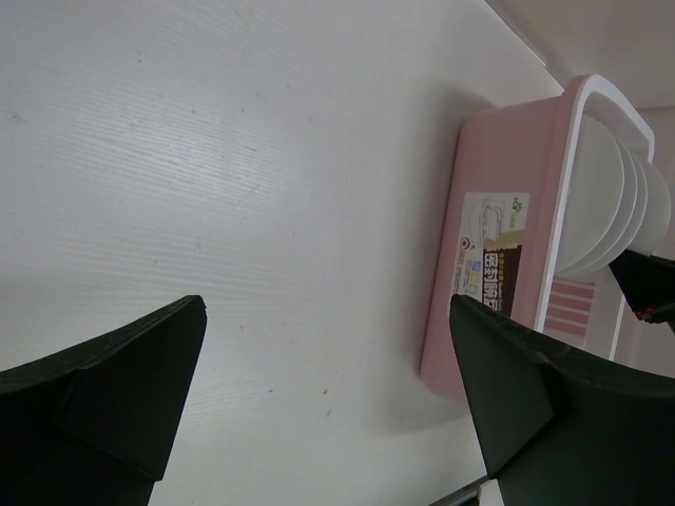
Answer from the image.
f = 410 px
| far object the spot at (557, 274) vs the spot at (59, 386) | spot at (557, 274) |
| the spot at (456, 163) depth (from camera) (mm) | 508 |
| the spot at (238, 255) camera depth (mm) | 335 |
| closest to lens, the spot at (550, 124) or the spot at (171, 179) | spot at (171, 179) |
